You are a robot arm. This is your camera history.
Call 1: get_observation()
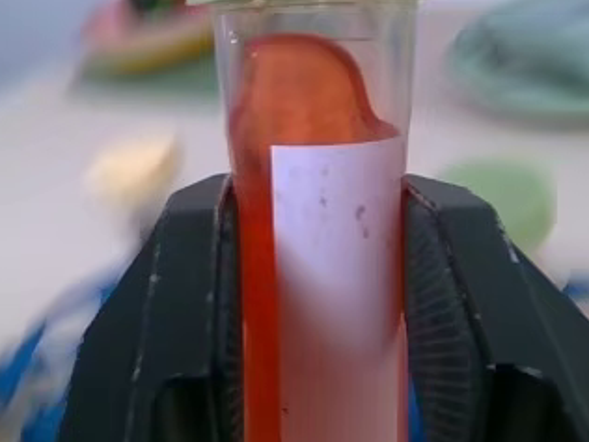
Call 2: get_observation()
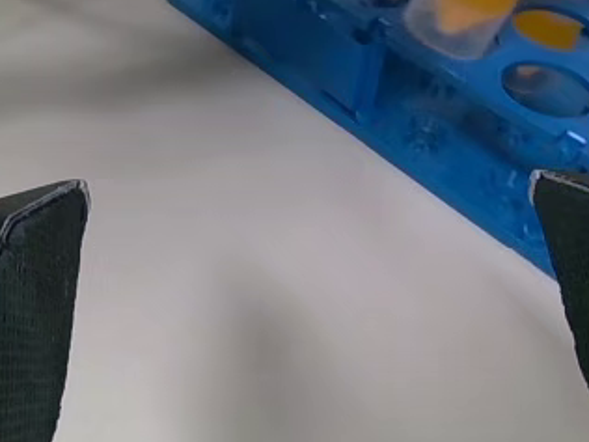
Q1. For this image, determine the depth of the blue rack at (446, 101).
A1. 23.1 centimetres from the camera.

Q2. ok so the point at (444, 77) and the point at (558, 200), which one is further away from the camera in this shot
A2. I think the point at (444, 77).

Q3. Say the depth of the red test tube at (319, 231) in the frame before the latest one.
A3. That's 9.3 centimetres.

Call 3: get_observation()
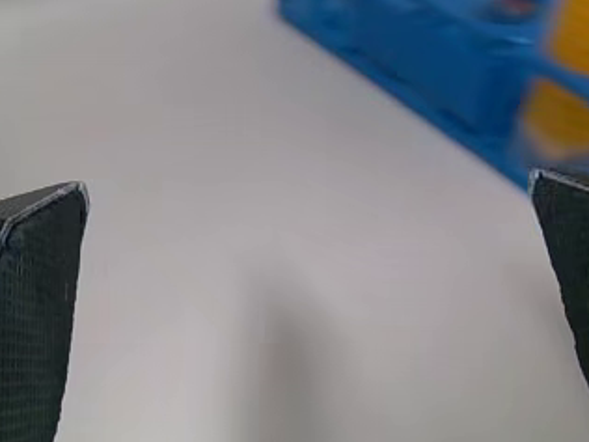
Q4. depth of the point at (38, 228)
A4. Roughly 8.5 centimetres.

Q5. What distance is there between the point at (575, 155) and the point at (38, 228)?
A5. About 18.5 centimetres apart.

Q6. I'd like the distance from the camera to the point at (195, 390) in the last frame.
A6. The camera is 17.8 centimetres from the point at (195, 390) in the last frame.

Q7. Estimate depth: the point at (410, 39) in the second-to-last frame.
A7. Close to 22.5 centimetres.

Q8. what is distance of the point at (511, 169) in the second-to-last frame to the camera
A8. About 22.6 centimetres from the camera.

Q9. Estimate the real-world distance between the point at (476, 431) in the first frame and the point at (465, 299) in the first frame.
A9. About 1.2 centimetres, straight-line.

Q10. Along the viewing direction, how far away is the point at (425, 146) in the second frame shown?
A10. Depth: 24.5 centimetres.

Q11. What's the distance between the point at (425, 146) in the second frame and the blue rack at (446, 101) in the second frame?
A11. It's about 1.9 centimetres.

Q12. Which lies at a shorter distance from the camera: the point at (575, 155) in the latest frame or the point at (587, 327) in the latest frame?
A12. The closer one is the point at (587, 327) in the latest frame.

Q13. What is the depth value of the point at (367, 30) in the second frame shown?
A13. Somewhere near 23.0 centimetres.

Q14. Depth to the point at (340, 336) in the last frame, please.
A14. Estimated at 19.2 centimetres.

